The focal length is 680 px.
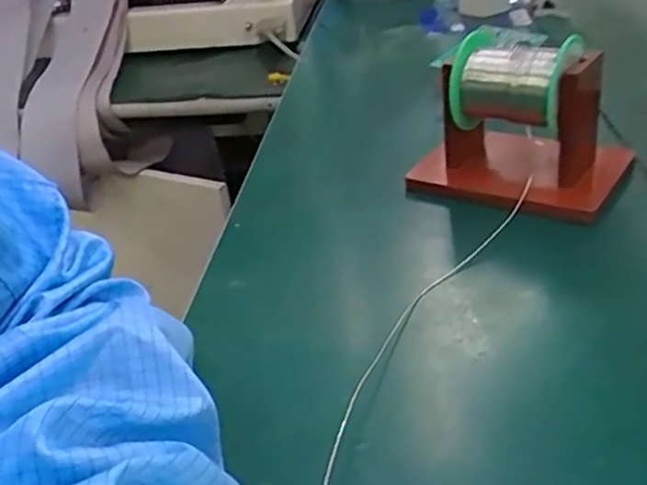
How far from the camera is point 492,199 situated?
0.470 meters

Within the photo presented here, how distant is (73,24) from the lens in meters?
1.077

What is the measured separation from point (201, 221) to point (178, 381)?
72.3 centimetres

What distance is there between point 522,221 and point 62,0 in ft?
3.092

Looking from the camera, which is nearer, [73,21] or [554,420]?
[554,420]

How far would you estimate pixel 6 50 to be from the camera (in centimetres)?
112.7

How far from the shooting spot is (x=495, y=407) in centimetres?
52.3

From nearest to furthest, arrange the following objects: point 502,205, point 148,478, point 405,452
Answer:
point 148,478 < point 502,205 < point 405,452

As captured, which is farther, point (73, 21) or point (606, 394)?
point (73, 21)

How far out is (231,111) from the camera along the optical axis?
0.945 meters

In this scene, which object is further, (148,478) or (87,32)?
(87,32)

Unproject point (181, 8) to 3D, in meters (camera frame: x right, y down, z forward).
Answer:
(-0.235, -0.387, 1.122)

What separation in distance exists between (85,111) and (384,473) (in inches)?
27.36

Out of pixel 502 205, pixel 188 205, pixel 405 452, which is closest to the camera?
pixel 502 205

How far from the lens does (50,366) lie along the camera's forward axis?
0.816 ft

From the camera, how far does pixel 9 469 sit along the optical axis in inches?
8.17

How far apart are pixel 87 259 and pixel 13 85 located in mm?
928

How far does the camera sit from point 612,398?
476mm

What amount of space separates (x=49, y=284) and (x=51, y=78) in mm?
891

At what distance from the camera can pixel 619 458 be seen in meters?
0.493

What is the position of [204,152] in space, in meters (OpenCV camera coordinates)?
(-0.192, -0.144, 1.091)

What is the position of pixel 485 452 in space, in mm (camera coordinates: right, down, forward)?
(130, 168, 543)

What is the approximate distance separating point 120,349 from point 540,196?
302 millimetres
